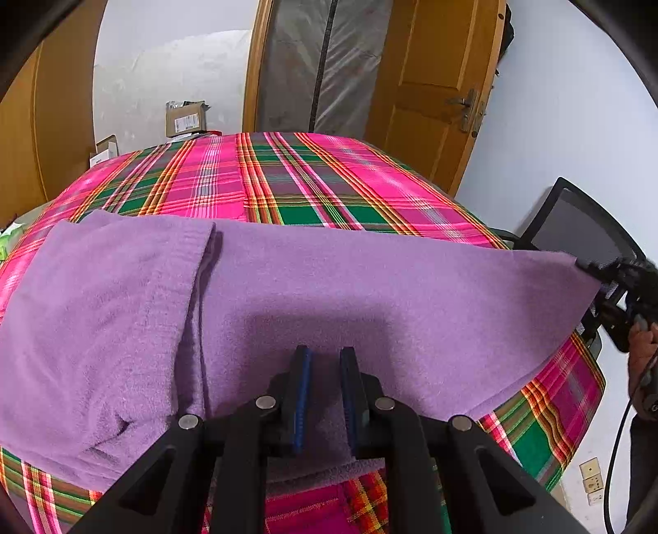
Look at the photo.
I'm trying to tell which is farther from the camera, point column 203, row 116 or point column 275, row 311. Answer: Point column 203, row 116.
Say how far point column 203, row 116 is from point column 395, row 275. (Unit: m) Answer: 1.363m.
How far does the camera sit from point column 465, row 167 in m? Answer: 0.769m.
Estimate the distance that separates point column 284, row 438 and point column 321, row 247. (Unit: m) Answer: 0.140m.
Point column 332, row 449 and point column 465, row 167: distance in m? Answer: 1.002m.
